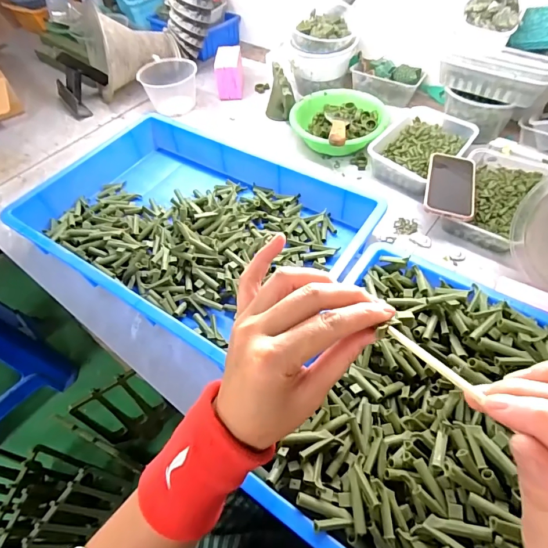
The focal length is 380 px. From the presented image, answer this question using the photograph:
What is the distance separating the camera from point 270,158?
83.7 centimetres

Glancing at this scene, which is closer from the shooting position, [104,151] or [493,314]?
[493,314]

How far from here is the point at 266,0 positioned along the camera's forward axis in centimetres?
112.6

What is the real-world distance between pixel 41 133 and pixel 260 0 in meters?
0.732

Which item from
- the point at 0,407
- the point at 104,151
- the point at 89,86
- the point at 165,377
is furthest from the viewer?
the point at 0,407

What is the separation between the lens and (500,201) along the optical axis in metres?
0.674

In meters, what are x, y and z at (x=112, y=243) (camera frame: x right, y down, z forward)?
(-0.270, -0.051, 0.636)

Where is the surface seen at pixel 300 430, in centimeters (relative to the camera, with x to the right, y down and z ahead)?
(2.9, 16.9, 41.1)

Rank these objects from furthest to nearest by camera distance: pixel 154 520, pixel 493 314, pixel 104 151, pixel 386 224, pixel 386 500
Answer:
pixel 104 151 → pixel 386 224 → pixel 493 314 → pixel 386 500 → pixel 154 520

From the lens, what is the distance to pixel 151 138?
0.829 meters

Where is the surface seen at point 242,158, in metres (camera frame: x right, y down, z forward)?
(-0.063, -0.230, 0.753)

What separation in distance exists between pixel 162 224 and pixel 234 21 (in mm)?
823

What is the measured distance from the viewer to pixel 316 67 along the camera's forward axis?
0.895 m

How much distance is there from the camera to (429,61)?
907 millimetres

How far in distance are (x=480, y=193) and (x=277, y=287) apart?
1.942 feet

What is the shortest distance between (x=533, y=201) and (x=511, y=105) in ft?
1.044

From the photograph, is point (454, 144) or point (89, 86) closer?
point (454, 144)

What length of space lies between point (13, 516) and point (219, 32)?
1.339 meters

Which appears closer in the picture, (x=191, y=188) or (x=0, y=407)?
(x=191, y=188)

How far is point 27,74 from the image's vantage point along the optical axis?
112.2 cm

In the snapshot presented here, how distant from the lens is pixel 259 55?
117.6 centimetres

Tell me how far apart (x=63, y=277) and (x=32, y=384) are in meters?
0.772

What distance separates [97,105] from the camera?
991 millimetres
